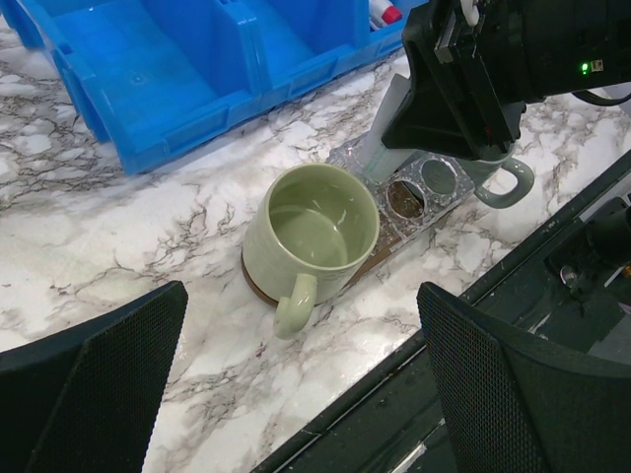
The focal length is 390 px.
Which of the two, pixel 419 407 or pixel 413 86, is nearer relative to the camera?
pixel 413 86

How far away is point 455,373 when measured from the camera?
0.367ft

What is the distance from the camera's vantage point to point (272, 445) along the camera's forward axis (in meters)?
0.327

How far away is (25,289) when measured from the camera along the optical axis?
319 millimetres

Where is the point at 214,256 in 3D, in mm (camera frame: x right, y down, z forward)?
(-101, 15, 374)

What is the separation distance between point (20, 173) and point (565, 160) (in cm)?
68.6

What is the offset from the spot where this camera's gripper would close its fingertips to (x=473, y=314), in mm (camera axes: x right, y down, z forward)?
(50, 2, -42)

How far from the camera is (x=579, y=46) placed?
173 mm

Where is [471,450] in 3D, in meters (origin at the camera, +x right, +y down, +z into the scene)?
(0.040, 0.055, 0.100)

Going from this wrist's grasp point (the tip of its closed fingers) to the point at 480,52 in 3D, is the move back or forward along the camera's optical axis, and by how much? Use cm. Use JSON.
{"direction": "forward", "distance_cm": 4.3}

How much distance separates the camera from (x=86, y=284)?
1.095 feet

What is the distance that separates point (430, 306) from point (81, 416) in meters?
0.106

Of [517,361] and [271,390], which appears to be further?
[271,390]

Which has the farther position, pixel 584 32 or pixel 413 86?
pixel 413 86

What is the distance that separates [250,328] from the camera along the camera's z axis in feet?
1.174

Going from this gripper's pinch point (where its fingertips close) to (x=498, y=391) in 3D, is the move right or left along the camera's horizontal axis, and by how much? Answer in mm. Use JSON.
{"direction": "right", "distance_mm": 46}

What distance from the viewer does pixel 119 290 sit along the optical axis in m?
0.339

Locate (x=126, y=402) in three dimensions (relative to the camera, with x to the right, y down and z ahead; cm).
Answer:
(-5.3, 4.4, 10.5)

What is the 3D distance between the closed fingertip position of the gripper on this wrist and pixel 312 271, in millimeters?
126

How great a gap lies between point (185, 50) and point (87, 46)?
0.341 feet

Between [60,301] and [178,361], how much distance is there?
0.112 metres

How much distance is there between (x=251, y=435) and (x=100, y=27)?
463 millimetres

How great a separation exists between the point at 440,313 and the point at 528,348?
0.138 ft

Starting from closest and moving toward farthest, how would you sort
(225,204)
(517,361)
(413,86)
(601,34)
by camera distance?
1. (517,361)
2. (601,34)
3. (413,86)
4. (225,204)

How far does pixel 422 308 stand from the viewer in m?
0.146

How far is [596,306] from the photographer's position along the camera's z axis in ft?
1.571

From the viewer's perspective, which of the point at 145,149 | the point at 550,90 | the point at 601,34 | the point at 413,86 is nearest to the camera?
the point at 601,34
